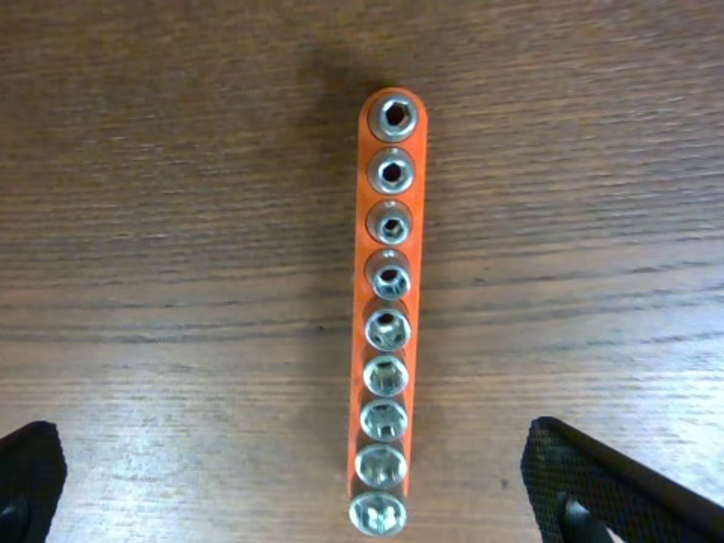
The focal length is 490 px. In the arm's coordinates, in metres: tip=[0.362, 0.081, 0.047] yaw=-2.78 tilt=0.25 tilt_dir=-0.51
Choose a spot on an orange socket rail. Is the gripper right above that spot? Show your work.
Orange socket rail: at (391, 166)
Spot straight below the gripper: (323, 338)
Offset right in the image ≈ 0.016 m
Offset up in the image ≈ 0.052 m
Image right, in the arm's axes = (cos(yaw), sin(yaw)) = (cos(-2.78), sin(-2.78)) = (-0.935, -0.354)
Image up, in the arm's axes = (-sin(yaw), cos(yaw)) = (0.354, -0.935)
Move = offset right * image right + offset up * image up = 0.016 * (-0.935, -0.354) + 0.052 * (0.354, -0.935) = (0.003, -0.054) m
Target = tip + move = (0.362, 0.081) + (0.003, -0.054) = (0.365, 0.027) m
Distance to move = sqrt(0.003^2 + (-0.054)^2) = 0.054 m
Lined up (within 0.02 m)? 0.054 >= 0.02, so no
